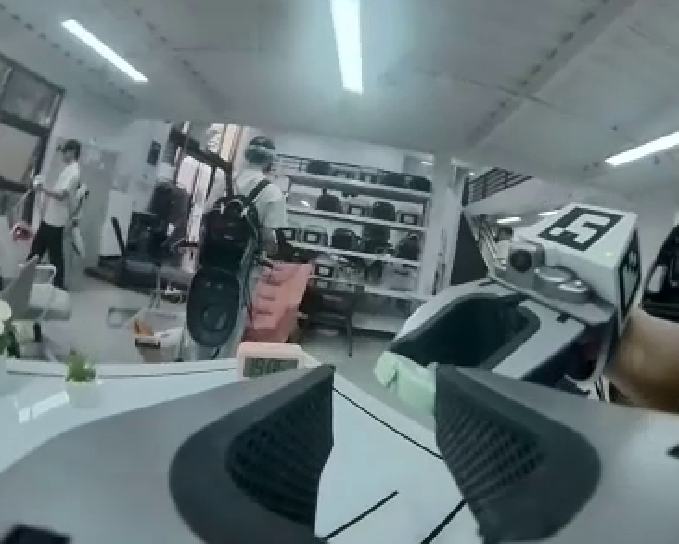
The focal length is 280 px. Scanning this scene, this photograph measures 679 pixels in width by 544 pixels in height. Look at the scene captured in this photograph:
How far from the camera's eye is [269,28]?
198.0 cm

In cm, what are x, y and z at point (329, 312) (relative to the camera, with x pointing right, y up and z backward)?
(-12.5, -48.8, -337.3)

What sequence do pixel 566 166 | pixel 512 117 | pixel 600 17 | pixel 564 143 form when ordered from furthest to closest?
pixel 566 166, pixel 564 143, pixel 512 117, pixel 600 17

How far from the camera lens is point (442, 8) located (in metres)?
1.40

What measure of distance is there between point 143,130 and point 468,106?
5.18 m

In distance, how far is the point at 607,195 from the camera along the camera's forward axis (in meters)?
3.51

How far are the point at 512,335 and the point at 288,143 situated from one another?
203.25 inches

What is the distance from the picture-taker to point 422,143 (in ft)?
12.32

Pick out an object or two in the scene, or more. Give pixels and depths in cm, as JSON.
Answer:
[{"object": "green case", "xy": [409, 383], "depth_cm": 13.8}]

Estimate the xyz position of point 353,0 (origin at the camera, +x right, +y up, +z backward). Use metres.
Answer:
(0.027, 1.589, -1.212)

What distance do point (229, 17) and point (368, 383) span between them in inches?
135.78

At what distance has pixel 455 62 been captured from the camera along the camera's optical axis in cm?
196.7

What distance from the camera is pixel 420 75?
2.28 m

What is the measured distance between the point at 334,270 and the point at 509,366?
11.365ft

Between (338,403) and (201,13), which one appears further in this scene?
(201,13)

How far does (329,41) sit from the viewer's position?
2069 mm

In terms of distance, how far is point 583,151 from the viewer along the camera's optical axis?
2706 millimetres

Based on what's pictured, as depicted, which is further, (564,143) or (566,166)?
(566,166)
